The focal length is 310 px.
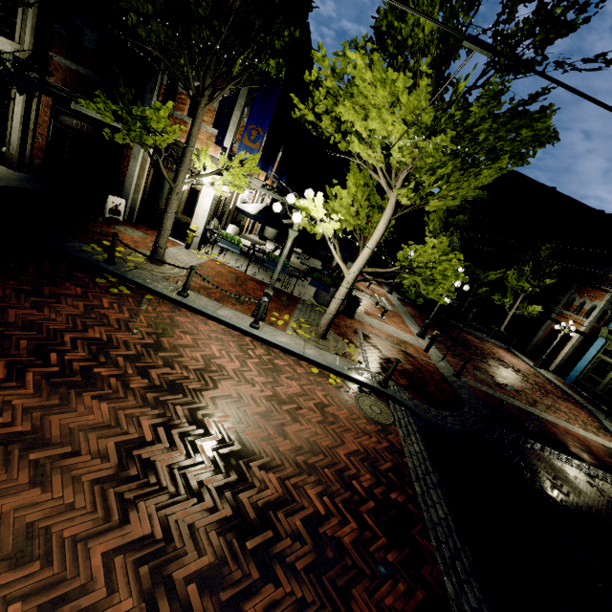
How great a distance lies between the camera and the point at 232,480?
3943mm

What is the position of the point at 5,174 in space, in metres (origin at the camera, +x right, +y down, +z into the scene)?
(-10.53, -4.61, 10.72)

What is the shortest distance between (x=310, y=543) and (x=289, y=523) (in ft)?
1.05

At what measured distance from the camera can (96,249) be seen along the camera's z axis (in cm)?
826

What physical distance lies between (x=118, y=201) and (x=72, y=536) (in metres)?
11.5

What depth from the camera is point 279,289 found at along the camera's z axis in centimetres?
1215

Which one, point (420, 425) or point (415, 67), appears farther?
point (420, 425)

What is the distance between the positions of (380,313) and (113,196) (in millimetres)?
12605

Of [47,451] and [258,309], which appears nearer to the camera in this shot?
[47,451]

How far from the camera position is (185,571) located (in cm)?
289

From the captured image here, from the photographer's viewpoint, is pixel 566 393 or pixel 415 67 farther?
pixel 566 393

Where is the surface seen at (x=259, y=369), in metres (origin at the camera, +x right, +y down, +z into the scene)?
(-0.99, 1.36, 6.55)

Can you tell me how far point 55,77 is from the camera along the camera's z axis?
10852 mm

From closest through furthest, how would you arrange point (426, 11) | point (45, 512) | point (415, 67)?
point (45, 512) < point (426, 11) < point (415, 67)

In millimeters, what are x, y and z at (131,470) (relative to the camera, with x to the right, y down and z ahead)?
(-2007, 1897, 3520)

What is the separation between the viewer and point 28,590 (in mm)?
2377

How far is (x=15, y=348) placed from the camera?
14.4 ft

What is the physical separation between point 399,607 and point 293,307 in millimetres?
8254

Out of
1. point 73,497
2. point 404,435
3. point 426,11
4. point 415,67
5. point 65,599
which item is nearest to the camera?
point 65,599

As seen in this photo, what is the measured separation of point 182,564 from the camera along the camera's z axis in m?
2.93

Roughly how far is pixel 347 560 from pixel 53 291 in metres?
6.80

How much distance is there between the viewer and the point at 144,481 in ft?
11.4

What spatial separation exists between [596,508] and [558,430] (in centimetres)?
459
